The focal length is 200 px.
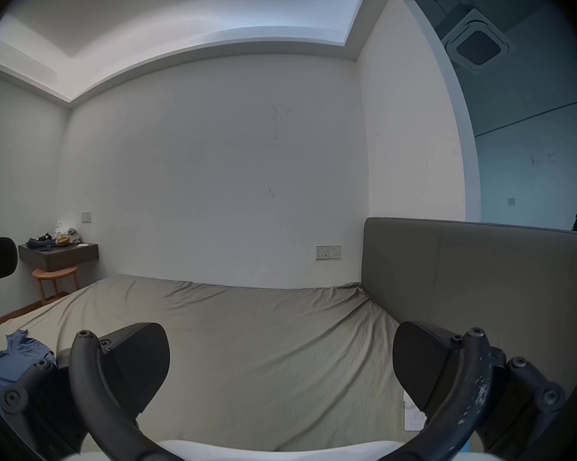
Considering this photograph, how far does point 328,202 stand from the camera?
1.33 m

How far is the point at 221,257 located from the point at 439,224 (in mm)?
1268

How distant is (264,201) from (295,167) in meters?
0.31

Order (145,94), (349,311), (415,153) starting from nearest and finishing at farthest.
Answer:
(415,153) → (349,311) → (145,94)

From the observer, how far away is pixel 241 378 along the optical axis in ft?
1.67

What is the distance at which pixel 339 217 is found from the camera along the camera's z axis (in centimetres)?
134.0

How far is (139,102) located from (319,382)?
7.404 feet

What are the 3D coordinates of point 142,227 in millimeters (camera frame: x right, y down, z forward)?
(-1138, -19, 1278)

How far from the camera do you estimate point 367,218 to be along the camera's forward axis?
1287mm

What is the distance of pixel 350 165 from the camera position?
131.5 cm

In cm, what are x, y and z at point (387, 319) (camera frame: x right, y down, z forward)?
(50.3, 45.3, 86.8)

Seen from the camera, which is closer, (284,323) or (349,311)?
(284,323)

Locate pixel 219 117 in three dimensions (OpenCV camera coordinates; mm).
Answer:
(-499, -830, 1250)

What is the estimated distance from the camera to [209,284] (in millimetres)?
1334

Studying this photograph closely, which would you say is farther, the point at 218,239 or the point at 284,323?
the point at 218,239

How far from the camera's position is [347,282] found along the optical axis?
1.38 m

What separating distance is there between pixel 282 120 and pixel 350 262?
1.12 meters

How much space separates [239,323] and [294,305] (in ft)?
1.15

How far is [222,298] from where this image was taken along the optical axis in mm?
1130

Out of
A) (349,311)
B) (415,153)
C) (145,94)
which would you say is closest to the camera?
(415,153)

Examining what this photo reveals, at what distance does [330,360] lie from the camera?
612mm

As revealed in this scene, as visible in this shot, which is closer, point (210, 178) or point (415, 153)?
point (415, 153)

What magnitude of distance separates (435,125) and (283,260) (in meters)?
1.18
